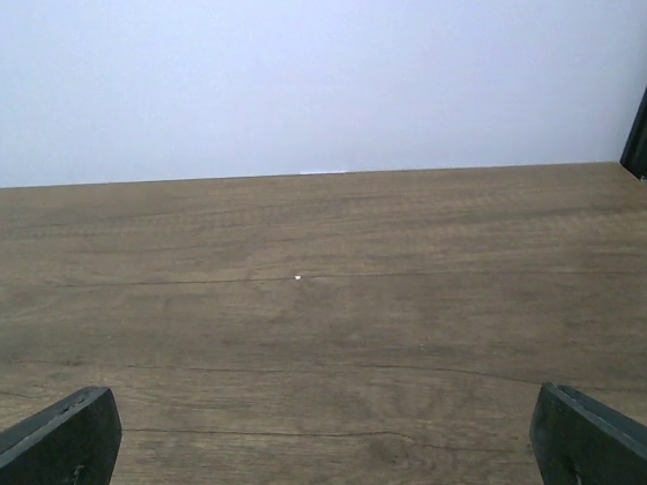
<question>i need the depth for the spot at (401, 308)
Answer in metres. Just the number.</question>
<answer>0.292</answer>
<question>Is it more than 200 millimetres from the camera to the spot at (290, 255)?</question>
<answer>Yep.</answer>
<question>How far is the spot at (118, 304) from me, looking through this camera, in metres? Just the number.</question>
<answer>0.310</answer>
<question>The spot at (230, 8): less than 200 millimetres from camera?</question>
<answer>Nope.</answer>
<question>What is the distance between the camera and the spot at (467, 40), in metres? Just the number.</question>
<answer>0.420</answer>
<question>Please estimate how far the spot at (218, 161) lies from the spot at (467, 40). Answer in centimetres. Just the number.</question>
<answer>27.5</answer>
